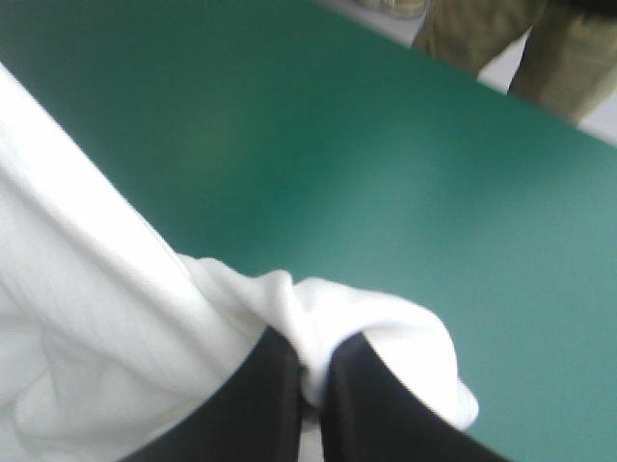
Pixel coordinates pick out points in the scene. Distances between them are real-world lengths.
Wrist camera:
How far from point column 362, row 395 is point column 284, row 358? Approximately 1.7 cm
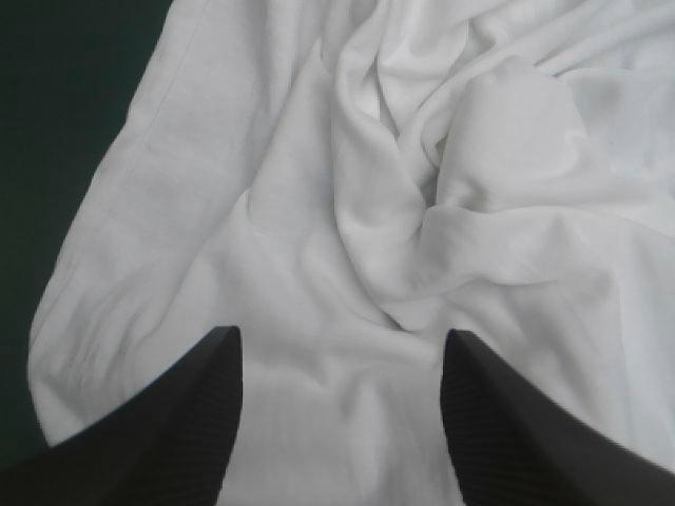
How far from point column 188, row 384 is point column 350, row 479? Approximately 12.3 cm
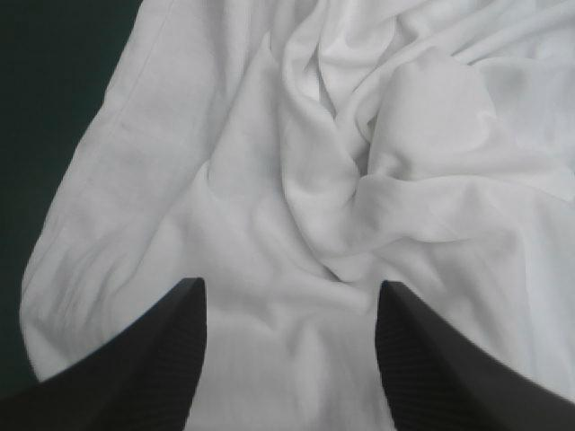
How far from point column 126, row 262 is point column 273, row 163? Approximately 8.6 cm
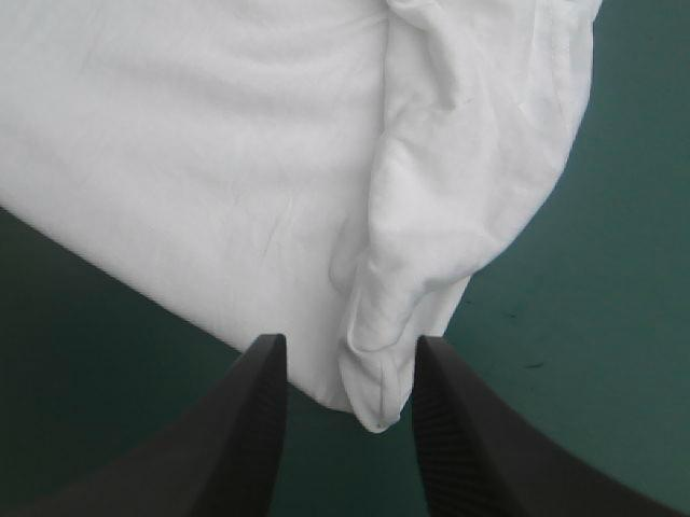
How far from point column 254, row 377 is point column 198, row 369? Approximately 15.7 cm
